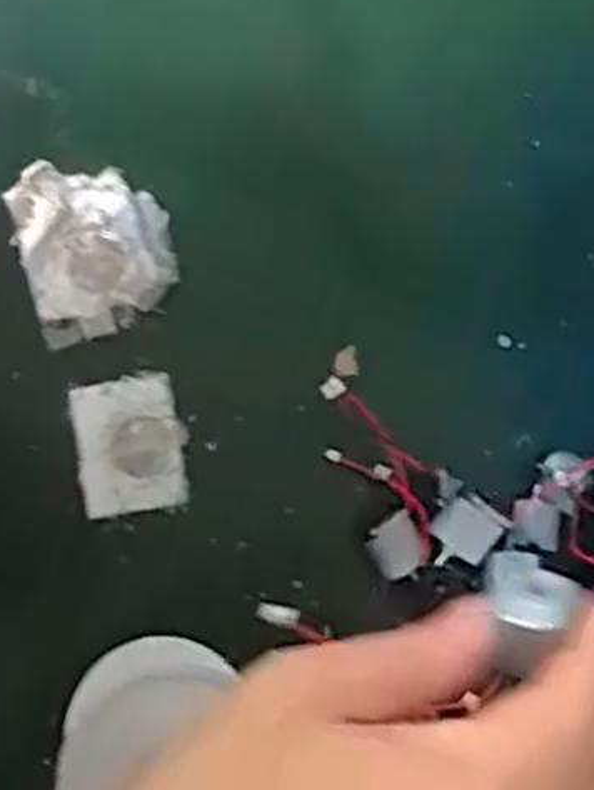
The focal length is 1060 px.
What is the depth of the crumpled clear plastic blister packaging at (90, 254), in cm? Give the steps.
Edge pixels: (39, 159), (99, 338)
Actual size ≈ 6.9 cm
Apparent size = √((99 - 39)² + (338 - 159)²) = 189 px
Depth = focal length × actual size / apparent size = 1060 × 6.9 / 189 = 38.7 cm
